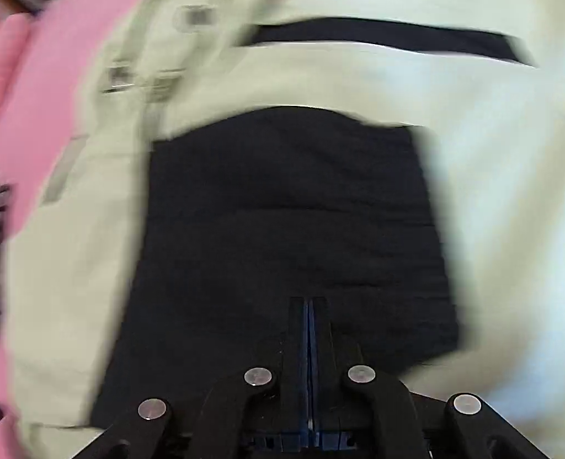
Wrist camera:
depth of the spot at (217,327) (cm)	18
the spot at (552,182) camera distance (cm)	13
the spot at (232,115) depth (cm)	22
the spot at (361,430) depth estimate (cm)	7
the spot at (167,263) depth value (cm)	21
